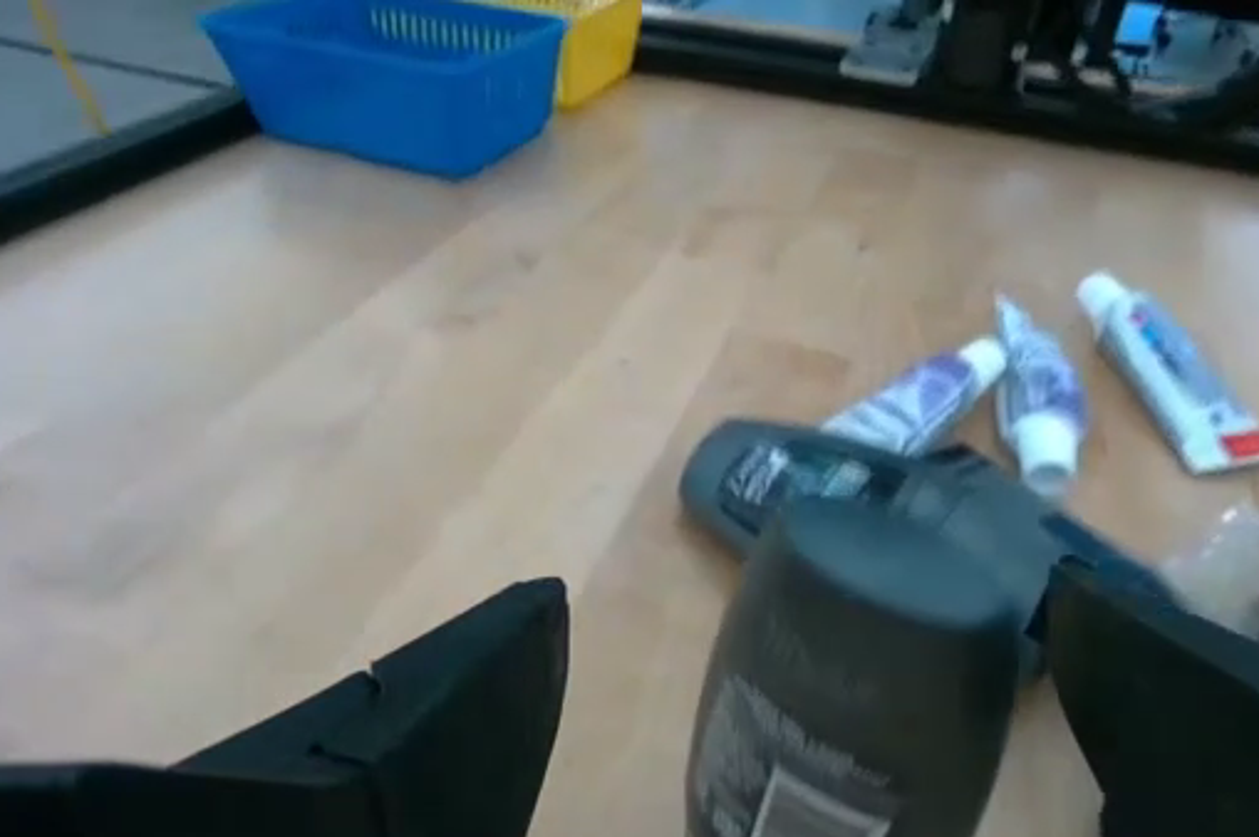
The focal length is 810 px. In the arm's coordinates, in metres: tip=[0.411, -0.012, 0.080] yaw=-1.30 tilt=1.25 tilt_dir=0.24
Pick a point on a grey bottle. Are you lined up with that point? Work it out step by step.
Grey bottle: pixel (858, 654)
Where the gripper would land if it went straight down: (802, 594)
Gap right in the image: about 0.003 m
Gap up in the image: about -0.020 m
Image right, in the arm's axes = (cos(yaw), sin(yaw)) = (cos(-1.30), sin(-1.30)) = (0.267, -0.964)
Image up, in the arm's axes = (-sin(yaw), cos(yaw)) = (0.964, 0.267)
Move = gap right * image right + gap up * image up = 0.003 * (0.267, -0.964) + (-0.020) * (0.964, 0.267) = (-0.018, -0.008) m
Goal = tip + move = (0.411, -0.012) + (-0.018, -0.008) = (0.393, -0.020) m
Length of the move = sqrt((-0.018)^2 + (-0.008)^2) = 0.01970 m
Lined up (within 0.02 m)? 0.01970 < 0.02, so yes
